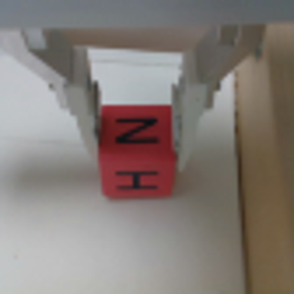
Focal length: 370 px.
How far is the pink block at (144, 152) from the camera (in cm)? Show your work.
True size: about 3.8 cm
Opposite edges: (99, 152), (173, 152)
Apparent size = 173 - 99 = 74 px
Distance = focal length * true size / apparent size = 370 * 3.8 / 74 = 19.0 cm
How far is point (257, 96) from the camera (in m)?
0.18
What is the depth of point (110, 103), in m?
0.24
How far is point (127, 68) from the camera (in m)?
0.26
